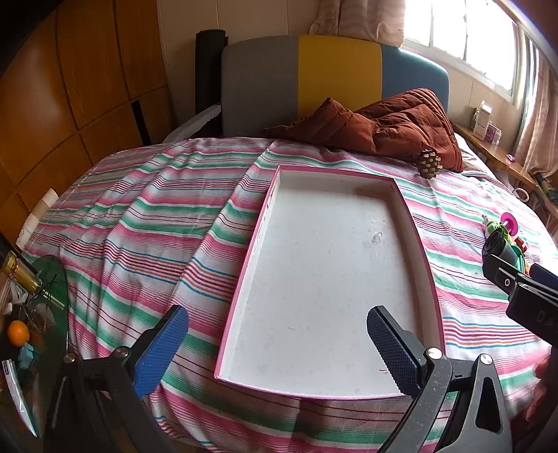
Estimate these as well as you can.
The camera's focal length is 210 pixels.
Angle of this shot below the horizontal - 44°
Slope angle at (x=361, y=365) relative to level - 1°
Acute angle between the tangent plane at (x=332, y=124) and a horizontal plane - 80°
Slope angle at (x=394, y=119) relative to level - 23°
